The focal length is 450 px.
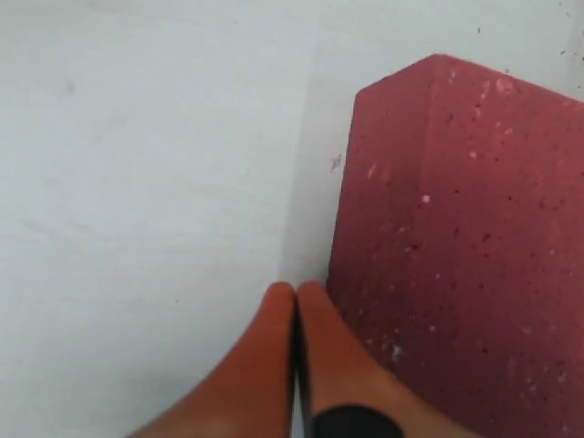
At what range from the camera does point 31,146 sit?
0.457 ft

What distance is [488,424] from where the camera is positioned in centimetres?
13.9

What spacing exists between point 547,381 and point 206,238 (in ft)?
0.403

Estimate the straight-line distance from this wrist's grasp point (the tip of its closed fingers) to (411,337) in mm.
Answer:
36

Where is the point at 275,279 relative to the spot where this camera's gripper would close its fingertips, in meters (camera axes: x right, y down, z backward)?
(-0.007, -0.002, -0.047)

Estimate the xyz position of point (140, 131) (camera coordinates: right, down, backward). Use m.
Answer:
(-0.050, -0.022, -0.151)

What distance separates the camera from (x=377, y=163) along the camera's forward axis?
156mm

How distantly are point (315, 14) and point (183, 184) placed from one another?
8.3 cm

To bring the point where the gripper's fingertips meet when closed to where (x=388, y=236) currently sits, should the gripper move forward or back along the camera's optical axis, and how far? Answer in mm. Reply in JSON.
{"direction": "forward", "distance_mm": 23}

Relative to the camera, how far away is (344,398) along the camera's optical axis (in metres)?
0.067

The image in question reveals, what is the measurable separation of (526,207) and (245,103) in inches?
3.99

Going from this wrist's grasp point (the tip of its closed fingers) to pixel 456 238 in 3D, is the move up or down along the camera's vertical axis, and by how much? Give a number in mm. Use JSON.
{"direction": "up", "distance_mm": 20}

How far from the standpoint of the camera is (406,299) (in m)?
0.130

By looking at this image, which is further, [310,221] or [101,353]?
[310,221]

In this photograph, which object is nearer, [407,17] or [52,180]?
[52,180]

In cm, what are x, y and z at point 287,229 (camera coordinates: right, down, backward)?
(-0.1, 1.2, -16.9)

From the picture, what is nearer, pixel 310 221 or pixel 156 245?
pixel 156 245

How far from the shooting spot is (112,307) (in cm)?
14.7

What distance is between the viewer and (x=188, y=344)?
0.155 meters

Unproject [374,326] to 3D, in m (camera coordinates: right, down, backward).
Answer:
(0.026, 0.040, -0.140)

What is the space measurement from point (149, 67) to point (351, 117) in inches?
3.06

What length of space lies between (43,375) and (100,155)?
0.230 feet

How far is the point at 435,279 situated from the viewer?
0.439 feet

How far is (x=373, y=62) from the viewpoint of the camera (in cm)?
18.3

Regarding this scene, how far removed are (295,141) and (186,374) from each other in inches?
3.59
